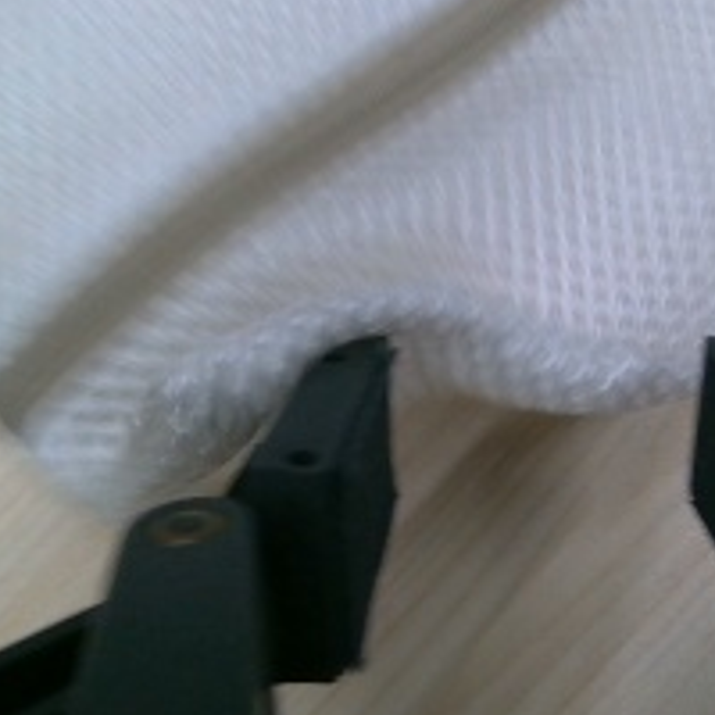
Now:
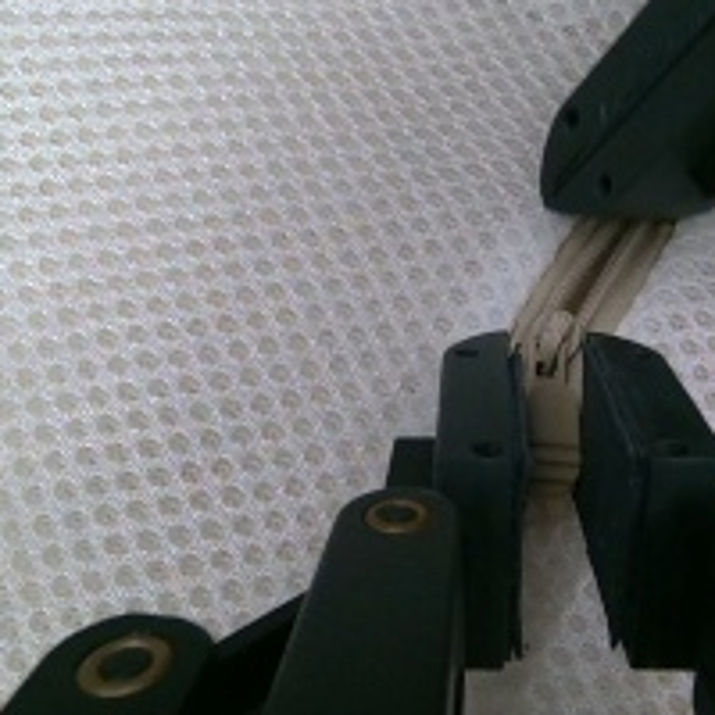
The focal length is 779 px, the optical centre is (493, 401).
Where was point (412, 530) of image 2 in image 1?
on the gripper
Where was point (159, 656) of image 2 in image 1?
on the gripper
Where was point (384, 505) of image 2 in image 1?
on the gripper
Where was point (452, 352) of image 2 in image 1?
on the gripper
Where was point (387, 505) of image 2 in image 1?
on the gripper
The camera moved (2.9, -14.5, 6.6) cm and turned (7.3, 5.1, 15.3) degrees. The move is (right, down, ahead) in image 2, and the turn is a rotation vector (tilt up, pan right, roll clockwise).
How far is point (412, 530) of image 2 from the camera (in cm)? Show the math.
Same point in image 1: it moves with the camera, so can't triangulate
Depth by eye ≈ 6.5 cm
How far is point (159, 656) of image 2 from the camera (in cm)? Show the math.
Same point in image 1: it moves with the camera, so can't triangulate
Depth by eye ≈ 5.7 cm
